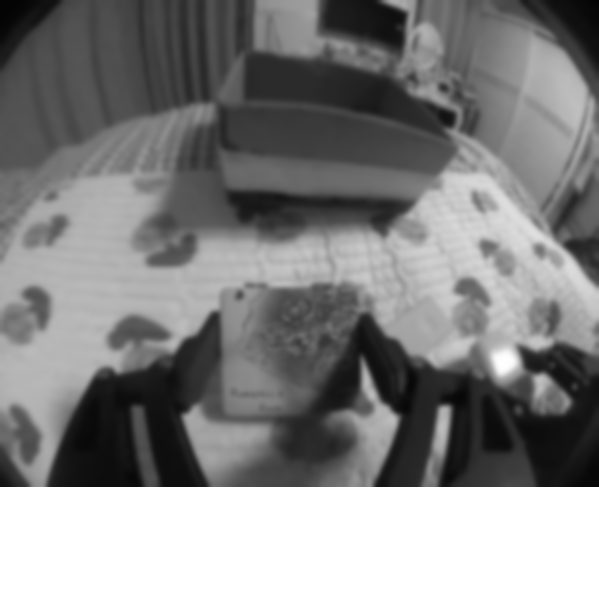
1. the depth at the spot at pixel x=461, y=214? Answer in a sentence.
By my estimate, the spot at pixel x=461, y=214 is 24.2 cm from the camera.
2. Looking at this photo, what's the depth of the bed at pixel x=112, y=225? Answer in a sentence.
The bed at pixel x=112, y=225 appears at a camera distance of 17.7 cm.
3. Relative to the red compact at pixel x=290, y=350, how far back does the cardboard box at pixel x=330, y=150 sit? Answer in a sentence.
Measured from the camera, the cardboard box at pixel x=330, y=150 sits behind the red compact at pixel x=290, y=350 by 5.9 cm.
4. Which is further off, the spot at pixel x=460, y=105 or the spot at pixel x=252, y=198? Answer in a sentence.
Of the spot at pixel x=460, y=105 and the spot at pixel x=252, y=198, the one with the larger depth is the spot at pixel x=460, y=105.
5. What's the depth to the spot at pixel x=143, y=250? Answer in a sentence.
The spot at pixel x=143, y=250 appears at a camera distance of 17.4 cm.
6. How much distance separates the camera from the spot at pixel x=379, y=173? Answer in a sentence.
The depth of the spot at pixel x=379, y=173 is 18.5 cm.
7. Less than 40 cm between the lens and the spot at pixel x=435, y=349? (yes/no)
yes
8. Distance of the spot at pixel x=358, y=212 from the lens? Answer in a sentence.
Looking through the camera, the spot at pixel x=358, y=212 is about 23.5 cm away.
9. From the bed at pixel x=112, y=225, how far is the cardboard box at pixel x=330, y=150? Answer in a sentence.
The real-world distance between the bed at pixel x=112, y=225 and the cardboard box at pixel x=330, y=150 is approximately 21.2 cm.
